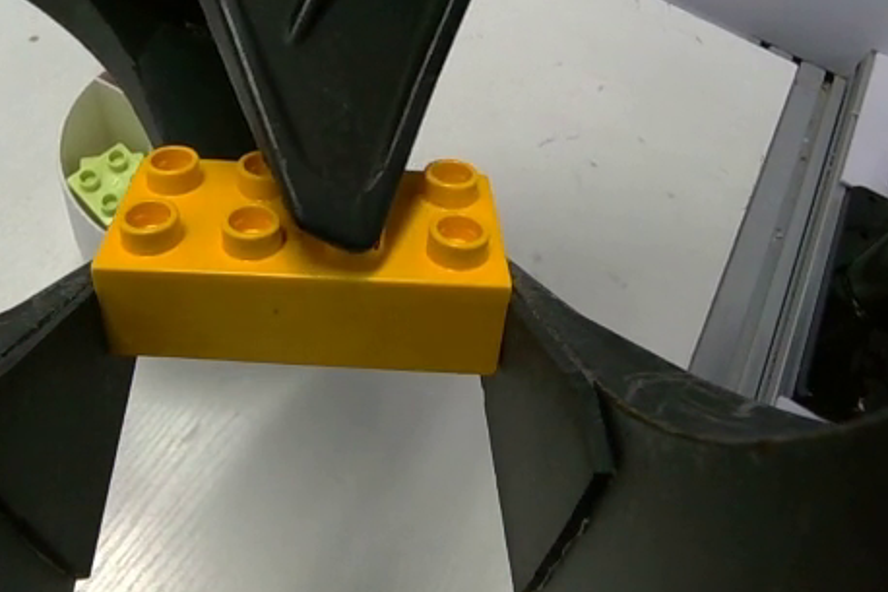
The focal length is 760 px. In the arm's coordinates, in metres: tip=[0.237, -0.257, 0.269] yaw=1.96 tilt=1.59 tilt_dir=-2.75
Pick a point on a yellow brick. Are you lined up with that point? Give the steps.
Yellow brick: pixel (313, 284)
Spot straight below the gripper: (307, 271)
Offset right in the picture ≈ -0.001 m
Offset up in the picture ≈ -0.022 m
Picture right, in the arm's axes = (cos(yaw), sin(yaw)) = (cos(1.96), sin(1.96)) = (-0.379, 0.925)
Picture up, in the arm's axes = (-sin(yaw), cos(yaw)) = (-0.925, -0.379)
Move = offset right × picture right + offset up × picture up = -0.001 × (-0.379, 0.925) + (-0.022) × (-0.925, -0.379) = (0.021, 0.007) m
Goal = tip + move = (0.237, -0.257) + (0.021, 0.007) = (0.258, -0.250) m
Length of the move = √(0.021² + 0.007²) = 0.022 m
Lined up (within 0.02 m)? 0.022 ≥ 0.02, so no
